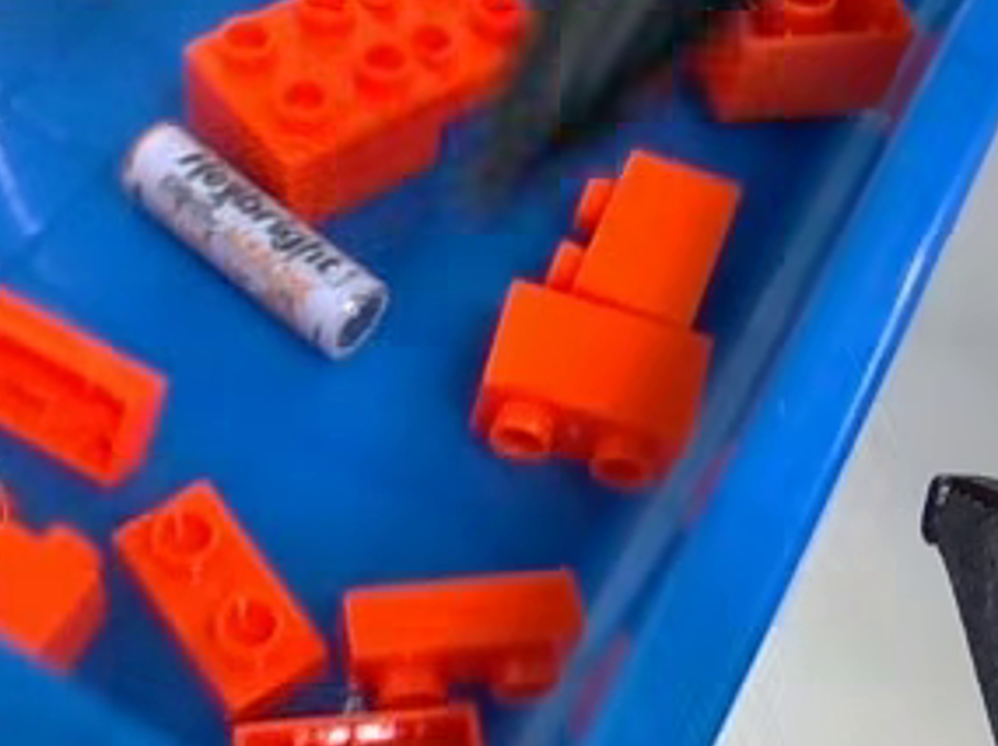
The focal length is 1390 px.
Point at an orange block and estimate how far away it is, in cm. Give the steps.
Position in the image: (208, 579)
Edge pixels: (155, 508), (285, 690)
Span in pixels = √((285 - 155)² + (690 - 508)²) = 224 px
True span ≈ 2.9 cm
Depth = focal length × true span / span in pixels = 1390 × 2.9 / 224 = 18.0 cm
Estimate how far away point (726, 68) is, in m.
0.23
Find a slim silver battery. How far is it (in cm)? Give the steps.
Position in the image: (176, 176)
Edge pixels: (133, 146), (370, 331)
Span in pixels = √((370 - 133)² + (331 - 146)²) = 301 px
True span ≈ 4.8 cm
Depth = focal length × true span / span in pixels = 1390 × 4.8 / 301 = 22.2 cm
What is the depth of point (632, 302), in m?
0.20
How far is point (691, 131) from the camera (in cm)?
23.6
